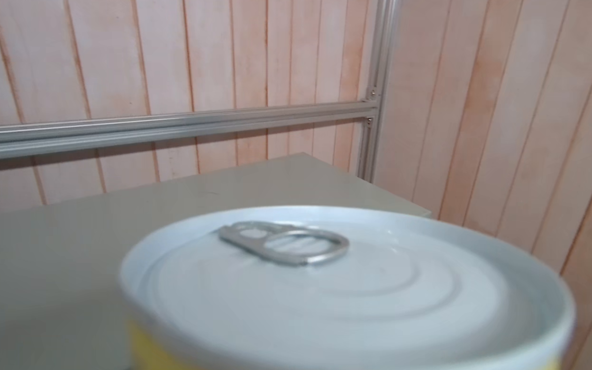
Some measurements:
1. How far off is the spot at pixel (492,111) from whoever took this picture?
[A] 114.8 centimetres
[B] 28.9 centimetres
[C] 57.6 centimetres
C
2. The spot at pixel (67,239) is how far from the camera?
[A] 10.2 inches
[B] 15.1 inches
A
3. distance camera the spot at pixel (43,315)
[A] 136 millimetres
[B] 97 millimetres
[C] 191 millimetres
C
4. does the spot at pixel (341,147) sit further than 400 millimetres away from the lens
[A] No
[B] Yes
B
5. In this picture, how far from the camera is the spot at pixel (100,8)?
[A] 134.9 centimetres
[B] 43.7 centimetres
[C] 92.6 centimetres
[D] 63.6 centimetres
B
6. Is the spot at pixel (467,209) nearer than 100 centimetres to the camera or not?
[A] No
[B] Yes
B
